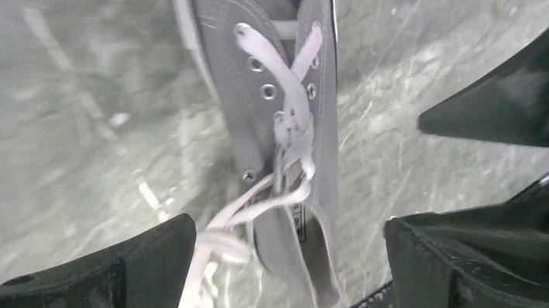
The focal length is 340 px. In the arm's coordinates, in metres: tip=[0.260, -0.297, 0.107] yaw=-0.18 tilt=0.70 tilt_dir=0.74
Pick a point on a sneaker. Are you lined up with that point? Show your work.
Sneaker: pixel (259, 35)
Going straight down, the gripper lands at: (249, 180)
Error right in the picture ≈ 0.004 m
Error up in the picture ≈ 0.078 m
Picture right, in the arm's axes = (cos(yaw), sin(yaw)) = (cos(-0.18), sin(-0.18)) = (0.984, -0.179)
Picture up, in the arm's axes = (-sin(yaw), cos(yaw)) = (0.179, 0.984)
Move = error right × picture right + error up × picture up = 0.004 × (0.984, -0.179) + 0.078 × (0.179, 0.984) = (0.018, 0.076) m
Goal = tip + move = (0.260, -0.297) + (0.018, 0.076) = (0.278, -0.221) m
Distance to move = √(0.018² + 0.076²) = 0.078 m
Lined up (within 0.02 m)? 0.078 ≥ 0.02, so no
